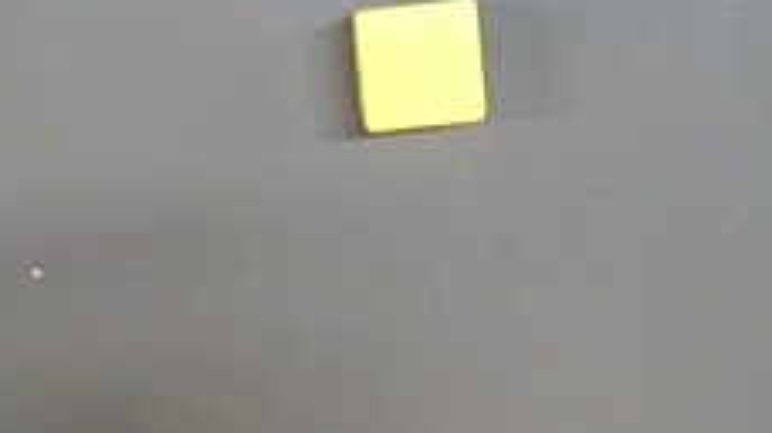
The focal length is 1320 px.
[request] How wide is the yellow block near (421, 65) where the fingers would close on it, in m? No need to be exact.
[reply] ~0.05 meters
